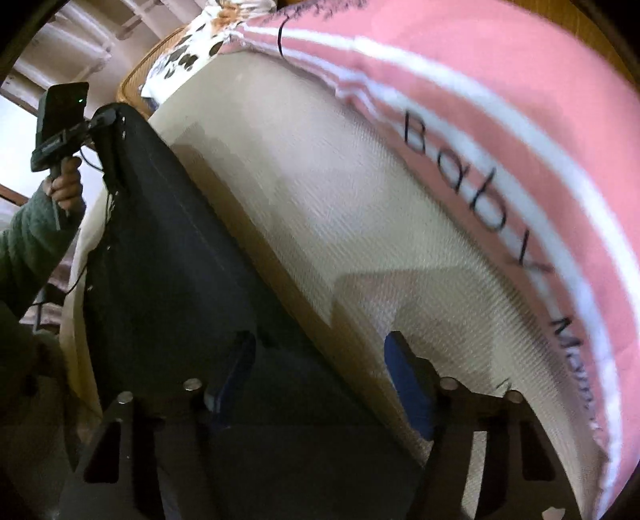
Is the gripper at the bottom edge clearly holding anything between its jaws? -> No, nothing clearly gripped
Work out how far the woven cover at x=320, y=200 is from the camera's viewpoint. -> 16 cm
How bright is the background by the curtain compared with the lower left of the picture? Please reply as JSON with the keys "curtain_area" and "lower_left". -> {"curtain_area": "bright", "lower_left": "dark"}
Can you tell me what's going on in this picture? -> A gripper with open jaws is over dark fabric and a beige woven surface, beside a pink and white striped pillow with lettering, while someone in a green sleeve holds a black device at the left.
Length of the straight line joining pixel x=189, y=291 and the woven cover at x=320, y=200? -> 12 cm
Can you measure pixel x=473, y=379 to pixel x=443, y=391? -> 6 cm
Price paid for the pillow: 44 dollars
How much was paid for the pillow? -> The pillow cost 44 dollars.
